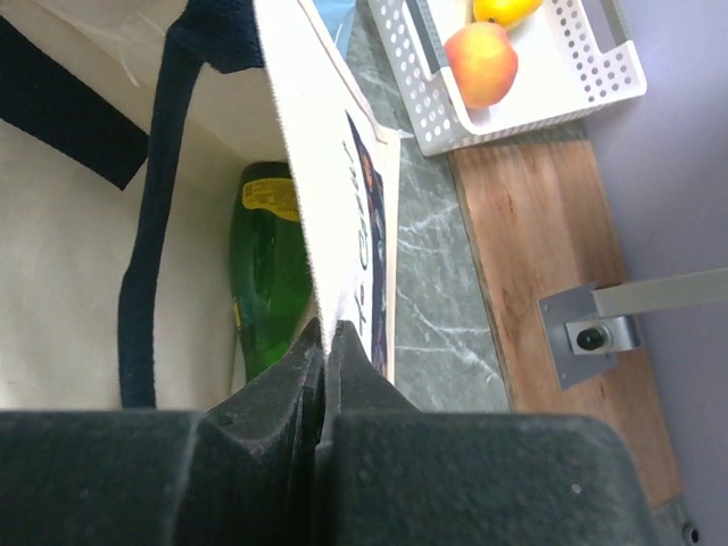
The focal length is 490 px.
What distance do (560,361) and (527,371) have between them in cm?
4.8

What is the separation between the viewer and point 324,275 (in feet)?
0.42

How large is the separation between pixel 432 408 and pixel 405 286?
11.8 cm

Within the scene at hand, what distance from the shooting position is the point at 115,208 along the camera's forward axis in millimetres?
347

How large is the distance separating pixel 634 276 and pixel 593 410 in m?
0.18

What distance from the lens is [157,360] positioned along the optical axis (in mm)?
356

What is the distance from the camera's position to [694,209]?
550 millimetres

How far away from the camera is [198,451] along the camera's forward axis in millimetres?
34

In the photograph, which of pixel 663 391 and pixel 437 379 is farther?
pixel 663 391

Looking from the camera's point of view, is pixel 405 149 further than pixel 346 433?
Yes

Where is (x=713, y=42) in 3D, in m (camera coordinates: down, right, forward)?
(-0.239, 0.363, 0.516)

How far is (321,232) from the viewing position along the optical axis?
5.17 inches

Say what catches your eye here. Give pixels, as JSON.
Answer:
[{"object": "dark strap", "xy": [148, 245]}]

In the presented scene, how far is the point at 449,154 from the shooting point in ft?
1.71

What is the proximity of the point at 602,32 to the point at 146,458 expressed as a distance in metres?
0.70

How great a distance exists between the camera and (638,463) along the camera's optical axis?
577 millimetres

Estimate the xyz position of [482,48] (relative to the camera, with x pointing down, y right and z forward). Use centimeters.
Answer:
(-21.6, 11.4, 47.4)

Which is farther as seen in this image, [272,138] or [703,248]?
[703,248]
